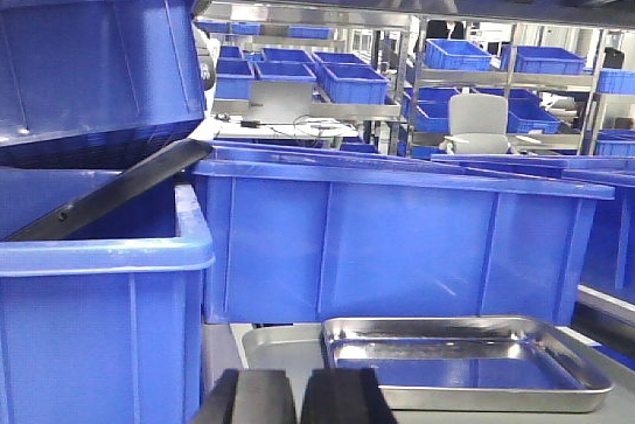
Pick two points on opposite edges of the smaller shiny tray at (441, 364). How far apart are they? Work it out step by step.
Real size ~ 24.8 cm
Edge pixels: (323, 364), (592, 364)
Apparent size = 592 - 323 = 269 px
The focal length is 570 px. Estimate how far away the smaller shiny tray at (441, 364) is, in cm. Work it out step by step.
Depth = focal length * real size / apparent size = 570 * 24.8 / 269 = 52.6 cm
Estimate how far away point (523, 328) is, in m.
0.63
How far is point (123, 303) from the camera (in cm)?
33.2
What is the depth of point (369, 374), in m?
0.11
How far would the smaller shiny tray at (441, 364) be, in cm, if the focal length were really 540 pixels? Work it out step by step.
Depth = focal length * real size / apparent size = 540 * 24.8 / 269 = 49.8 cm
